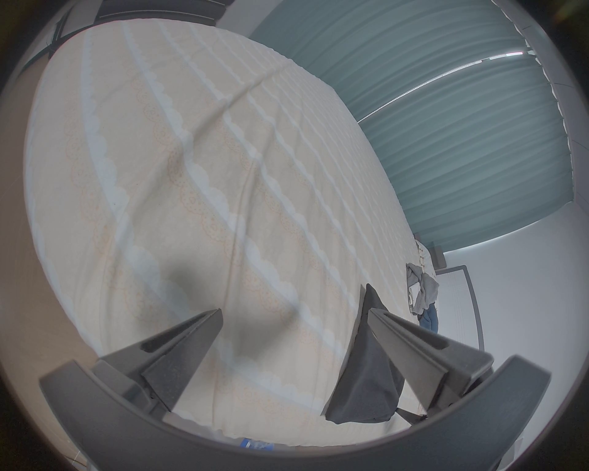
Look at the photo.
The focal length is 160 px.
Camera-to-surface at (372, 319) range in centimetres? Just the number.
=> 8.6
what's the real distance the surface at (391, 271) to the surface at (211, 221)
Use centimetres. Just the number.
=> 48.5
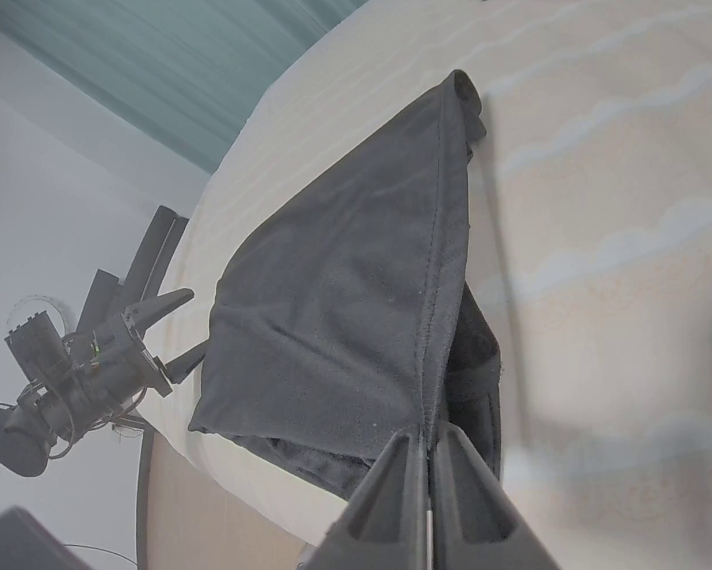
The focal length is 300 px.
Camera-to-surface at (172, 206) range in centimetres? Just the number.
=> 224.5
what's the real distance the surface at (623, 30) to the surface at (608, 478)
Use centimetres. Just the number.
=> 26.6
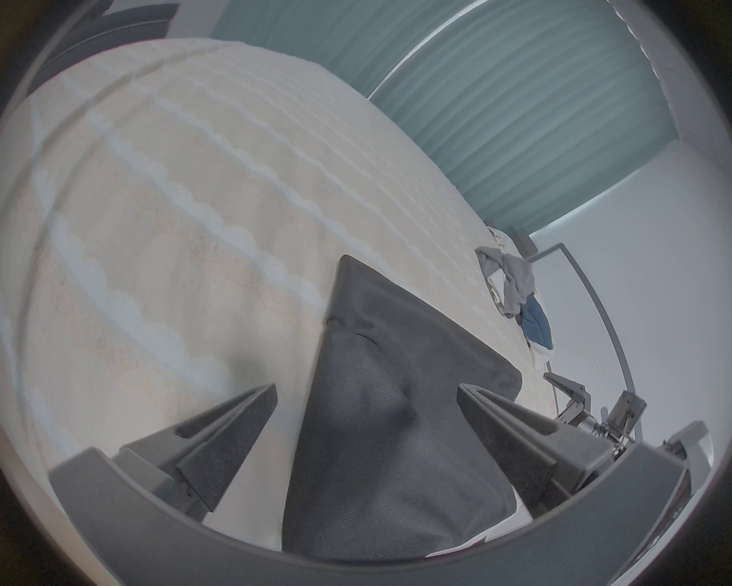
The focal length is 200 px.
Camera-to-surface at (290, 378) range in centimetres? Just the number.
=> 10.2
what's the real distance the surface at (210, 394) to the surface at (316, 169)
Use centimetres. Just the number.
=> 23.0
